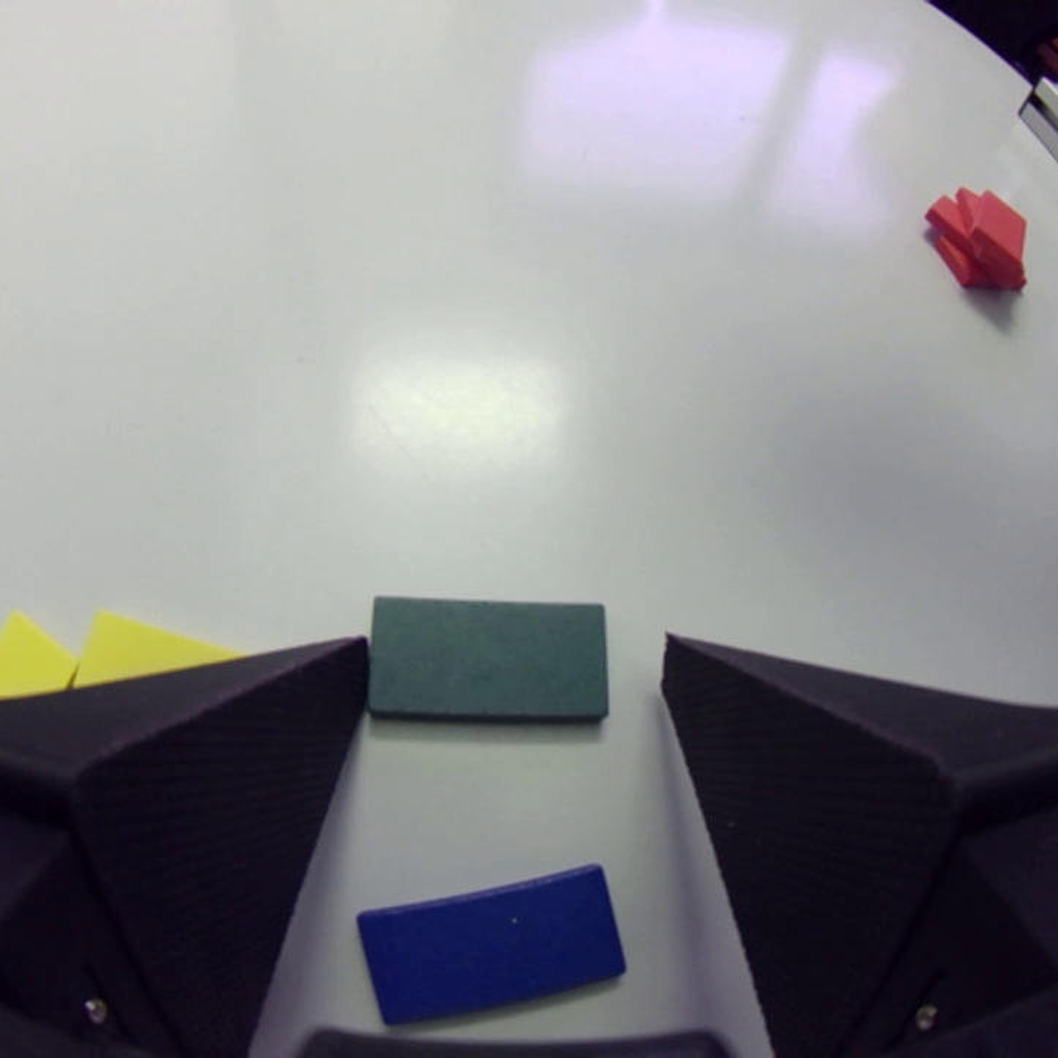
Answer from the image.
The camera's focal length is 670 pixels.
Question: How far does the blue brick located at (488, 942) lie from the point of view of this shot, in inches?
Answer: 3.5 in.

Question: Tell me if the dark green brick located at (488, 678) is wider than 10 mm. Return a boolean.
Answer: True

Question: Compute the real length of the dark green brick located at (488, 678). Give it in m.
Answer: 0.042 m.

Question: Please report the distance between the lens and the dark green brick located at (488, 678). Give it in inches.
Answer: 4.4 in.

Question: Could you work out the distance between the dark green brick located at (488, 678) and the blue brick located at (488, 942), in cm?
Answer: 4.7 cm.

